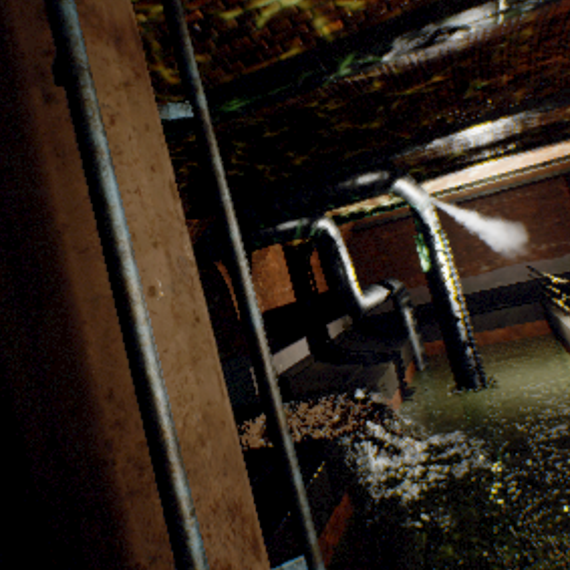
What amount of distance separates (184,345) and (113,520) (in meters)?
0.65

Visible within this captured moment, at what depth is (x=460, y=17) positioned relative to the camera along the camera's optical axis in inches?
181

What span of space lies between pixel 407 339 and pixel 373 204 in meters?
6.58

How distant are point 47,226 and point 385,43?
3345mm

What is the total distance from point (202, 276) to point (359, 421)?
15.2 feet

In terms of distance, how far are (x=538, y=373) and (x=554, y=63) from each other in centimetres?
1990

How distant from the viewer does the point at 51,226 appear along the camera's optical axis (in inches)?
85.8

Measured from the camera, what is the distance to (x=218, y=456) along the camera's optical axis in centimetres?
245

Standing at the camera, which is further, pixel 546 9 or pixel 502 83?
pixel 502 83

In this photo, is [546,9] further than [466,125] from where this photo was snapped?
No

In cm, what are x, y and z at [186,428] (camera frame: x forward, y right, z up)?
(234, -37, -51)

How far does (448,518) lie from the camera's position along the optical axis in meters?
19.2

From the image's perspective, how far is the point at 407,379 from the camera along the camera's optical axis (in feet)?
71.6

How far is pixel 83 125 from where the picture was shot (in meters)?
1.97

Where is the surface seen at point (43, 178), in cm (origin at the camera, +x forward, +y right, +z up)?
(218, -86, 38)

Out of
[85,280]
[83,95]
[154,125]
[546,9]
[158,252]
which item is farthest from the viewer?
[546,9]

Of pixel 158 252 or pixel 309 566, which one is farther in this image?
pixel 309 566

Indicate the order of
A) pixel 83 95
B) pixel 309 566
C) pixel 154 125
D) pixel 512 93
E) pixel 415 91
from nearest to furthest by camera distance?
1. pixel 83 95
2. pixel 154 125
3. pixel 309 566
4. pixel 415 91
5. pixel 512 93

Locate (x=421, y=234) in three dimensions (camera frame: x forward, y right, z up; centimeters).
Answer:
(1934, 386, 153)

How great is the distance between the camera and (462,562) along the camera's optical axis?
16.8 metres

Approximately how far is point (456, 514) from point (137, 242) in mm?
19311

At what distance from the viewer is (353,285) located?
14.7 meters

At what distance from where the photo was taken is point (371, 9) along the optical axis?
14.7ft
